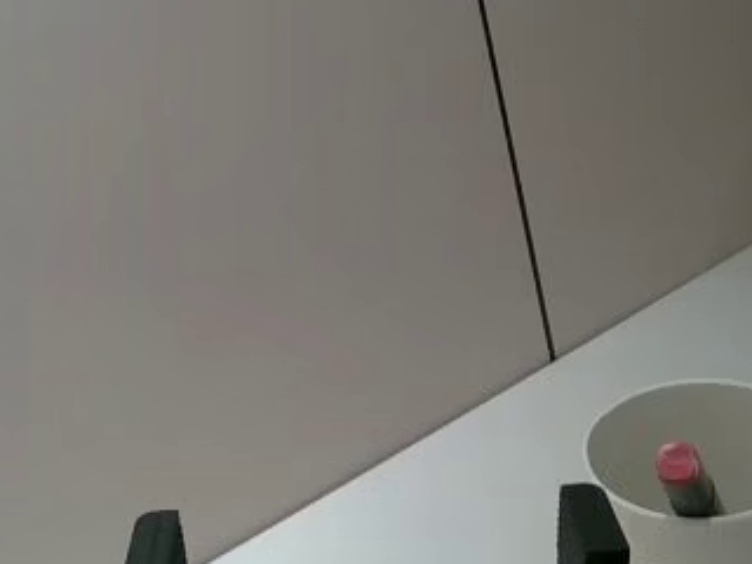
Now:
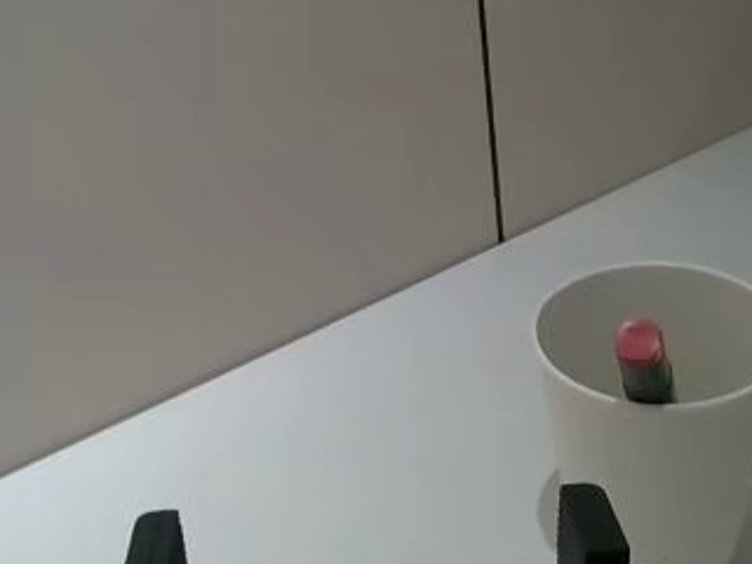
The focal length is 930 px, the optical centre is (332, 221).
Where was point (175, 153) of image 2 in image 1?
[240, 306]
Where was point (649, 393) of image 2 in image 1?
[694, 508]
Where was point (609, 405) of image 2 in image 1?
[659, 520]
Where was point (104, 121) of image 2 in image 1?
[175, 283]
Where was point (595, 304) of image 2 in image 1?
[639, 424]
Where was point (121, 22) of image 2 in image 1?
[185, 194]
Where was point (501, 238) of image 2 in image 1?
[550, 357]
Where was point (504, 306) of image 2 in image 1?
[558, 425]
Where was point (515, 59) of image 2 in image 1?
[546, 190]
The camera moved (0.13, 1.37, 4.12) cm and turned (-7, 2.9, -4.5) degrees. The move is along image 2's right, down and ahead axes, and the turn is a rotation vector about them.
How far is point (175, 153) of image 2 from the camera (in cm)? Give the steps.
Same point in image 1: (240, 306)
Lens distortion: small
Corrected for the turn = (240, 306) rotated by (7, -2.9, 4.5) degrees = (191, 183)
Shift in y = 183 - 153 = 30 px
Pixels from centre = 183 - 221 = -38 px
Depth = (focal length * move down - pixels from centre * move ahead) / shift = (930 * 1.37 - (-38) * 4.12) / 30 = (1274.1 - (-156.56)) / 30 = 1430.66 / 30 = 47.7 cm
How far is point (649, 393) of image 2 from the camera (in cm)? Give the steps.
Same point in image 1: (694, 508)
Lens distortion: small
Corrected for the turn = (694, 508) rotated by (7, -2.9, 4.5) degrees = (613, 408)
Shift in x = 613 - 649 = -36 px
Pixels from centre = 613 - 332 = 281 px
Depth = (focal length * move right - pixels from centre * move ahead) / shift = (930 * 0.13 - 281 * 4.12) / (-36) = (120.9 - 1157.72) / (-36) = -1036.82 / (-36) = 28.8 cm
